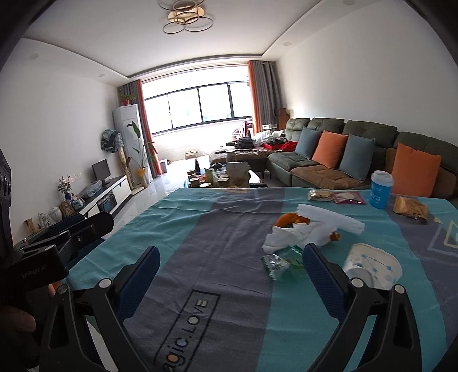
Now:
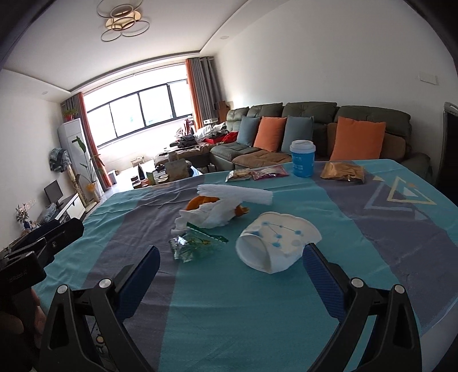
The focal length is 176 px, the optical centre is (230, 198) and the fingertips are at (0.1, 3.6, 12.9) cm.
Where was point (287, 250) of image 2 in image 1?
[382, 284]
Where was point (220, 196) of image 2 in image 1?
[317, 219]
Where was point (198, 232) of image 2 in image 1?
[298, 254]
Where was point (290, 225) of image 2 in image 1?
[382, 260]
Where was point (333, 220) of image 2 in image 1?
[406, 258]
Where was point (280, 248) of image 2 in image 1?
[378, 281]
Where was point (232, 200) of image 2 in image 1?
[329, 226]
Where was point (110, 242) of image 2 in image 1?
[182, 244]
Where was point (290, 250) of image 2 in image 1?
[385, 284]
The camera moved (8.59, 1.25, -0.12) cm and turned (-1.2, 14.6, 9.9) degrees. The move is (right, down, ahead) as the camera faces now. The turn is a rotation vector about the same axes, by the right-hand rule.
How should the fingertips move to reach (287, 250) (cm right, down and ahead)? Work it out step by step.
Match in image 1: (382, 284)
Lens distortion: too large to triangulate
Depth by eye ≈ 15.7 cm
Right of the camera ≈ 5.4 cm
Down from the camera ≈ 5.0 cm
Offset = (right, down, depth) − fingertips = (5.4, 5.0, 15.7) − (0.1, 3.6, 12.9) = (5.3, 1.4, 2.8) cm
Is that point where the fingertips would close? no
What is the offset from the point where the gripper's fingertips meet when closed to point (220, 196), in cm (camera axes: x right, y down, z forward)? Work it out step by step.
Match in image 1: (317, 219)
Lens distortion: too large to triangulate
Depth by eye ≈ 27.1 cm
Right of the camera = (x − centre x) × depth / focal length = (220 − 230) × 27.1 / 176 = -1.5 cm
Down from the camera = (y − centre y) × depth / focal length = (196 − 198) × 27.1 / 176 = -0.3 cm
Offset = (right, down, depth) − fingertips = (-1.5, -0.3, 27.1) − (0.1, 3.6, 12.9) = (-1.6, -3.9, 14.2) cm
Is that point where the fingertips would close? no
